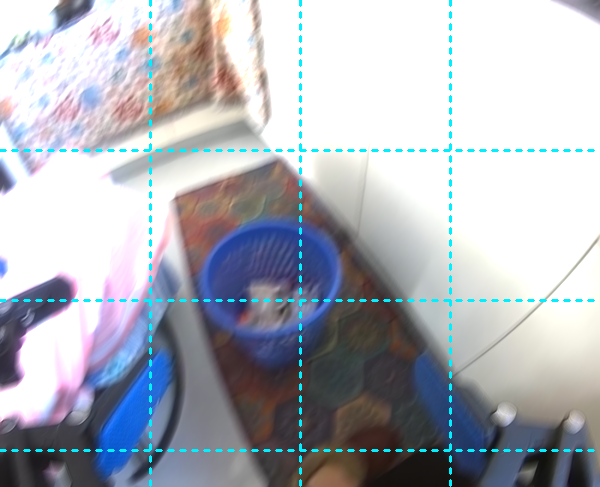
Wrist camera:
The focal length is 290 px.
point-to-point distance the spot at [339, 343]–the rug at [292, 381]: 147 millimeters.
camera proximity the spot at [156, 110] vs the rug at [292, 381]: The rug at [292, 381].
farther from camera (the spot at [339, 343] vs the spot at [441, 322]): The spot at [339, 343].
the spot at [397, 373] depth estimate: 613 millimeters.
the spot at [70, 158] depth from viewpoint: 453 millimeters.
